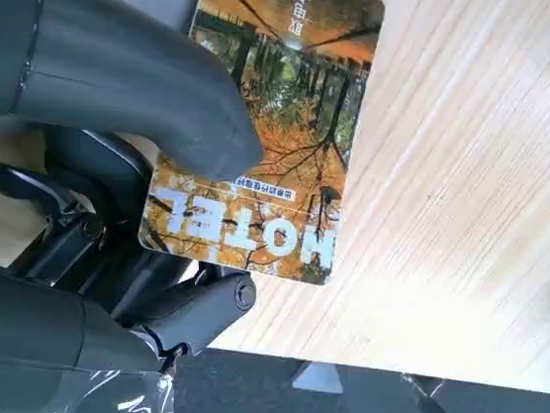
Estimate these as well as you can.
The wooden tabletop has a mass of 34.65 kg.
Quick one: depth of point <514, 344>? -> 0.357 m
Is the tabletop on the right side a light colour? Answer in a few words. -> Yes, it is light.
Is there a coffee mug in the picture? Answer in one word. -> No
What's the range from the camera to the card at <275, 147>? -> 0.126 m
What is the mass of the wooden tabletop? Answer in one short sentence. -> The wooden tabletop has a mass of 34.65 kg.
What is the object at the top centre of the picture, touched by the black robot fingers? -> It is a motel key card with a picture of autumn trees on it.
